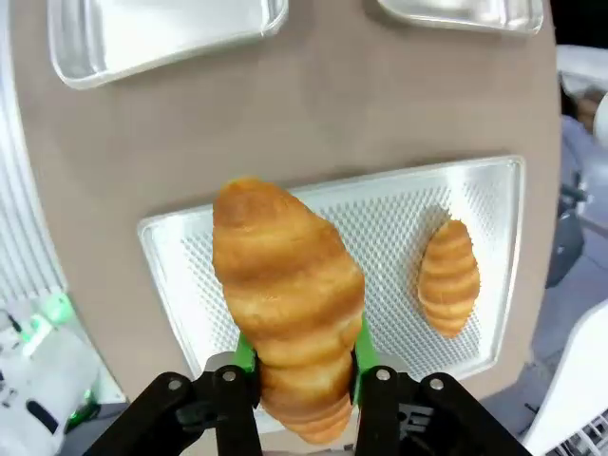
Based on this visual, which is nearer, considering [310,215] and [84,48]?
[310,215]

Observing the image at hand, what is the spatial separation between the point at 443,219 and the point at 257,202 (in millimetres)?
290

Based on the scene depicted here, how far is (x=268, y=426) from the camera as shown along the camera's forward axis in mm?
411

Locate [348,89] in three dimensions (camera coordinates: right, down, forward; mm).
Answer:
(39, -130, 287)

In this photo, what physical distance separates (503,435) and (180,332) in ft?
1.103

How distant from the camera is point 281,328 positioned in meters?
0.105

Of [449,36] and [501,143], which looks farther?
[501,143]

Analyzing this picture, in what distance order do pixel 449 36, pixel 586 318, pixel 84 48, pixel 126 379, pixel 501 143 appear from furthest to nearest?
pixel 586 318 → pixel 126 379 → pixel 501 143 → pixel 449 36 → pixel 84 48

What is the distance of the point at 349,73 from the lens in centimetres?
28.2

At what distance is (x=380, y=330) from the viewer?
0.387 meters

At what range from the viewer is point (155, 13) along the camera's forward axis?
234 millimetres

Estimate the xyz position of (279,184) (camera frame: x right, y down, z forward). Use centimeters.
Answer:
(-2.3, -4.6, 31.0)

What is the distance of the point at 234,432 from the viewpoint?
81 millimetres

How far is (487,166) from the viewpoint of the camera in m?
0.332

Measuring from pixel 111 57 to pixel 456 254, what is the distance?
1.240 feet

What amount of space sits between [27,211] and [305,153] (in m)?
0.436

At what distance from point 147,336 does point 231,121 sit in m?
0.249

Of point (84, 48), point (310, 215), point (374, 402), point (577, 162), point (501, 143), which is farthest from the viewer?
point (577, 162)

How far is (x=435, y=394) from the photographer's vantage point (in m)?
0.091

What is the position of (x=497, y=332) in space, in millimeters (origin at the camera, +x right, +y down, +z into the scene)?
(274, 138, 423)

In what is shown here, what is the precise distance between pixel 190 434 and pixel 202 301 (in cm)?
25.3

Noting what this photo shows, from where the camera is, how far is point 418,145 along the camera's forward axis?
1.035 ft
